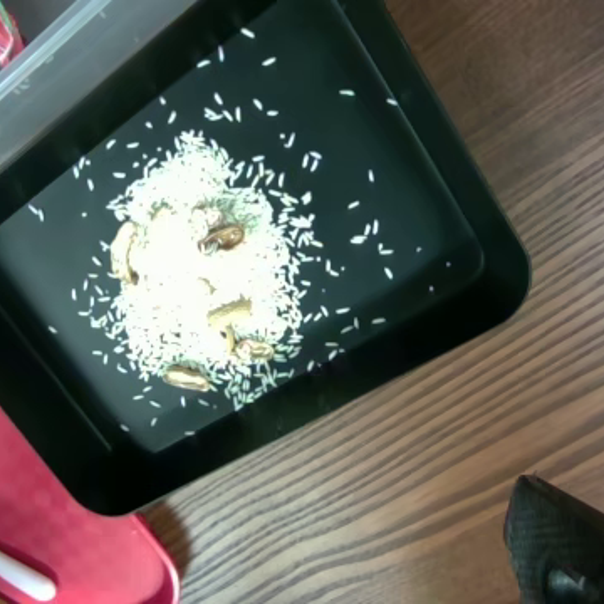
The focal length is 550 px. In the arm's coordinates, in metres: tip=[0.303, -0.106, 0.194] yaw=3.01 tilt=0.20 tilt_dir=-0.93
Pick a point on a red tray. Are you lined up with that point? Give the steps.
Red tray: pixel (103, 556)
Where the gripper would land: (300, 260)
Error right in the picture ≈ -0.127 m
Error up in the picture ≈ -0.214 m
Picture right, in the arm's axes = (cos(yaw), sin(yaw)) = (cos(3.01), sin(3.01)) = (-0.991, 0.131)
Picture up, in the arm's axes = (-sin(yaw), cos(yaw)) = (-0.131, -0.991)
Move = error right · picture right + error up · picture up = -0.127 · (-0.991, 0.131) + (-0.214) · (-0.131, -0.991) = (0.154, 0.195) m
Target = tip + move = (0.303, -0.106) + (0.154, 0.195) = (0.457, 0.089) m
Distance to move = √(0.154² + 0.195²) = 0.248 m
Lined up (within 0.02 m)? 0.248 ≥ 0.02, so no
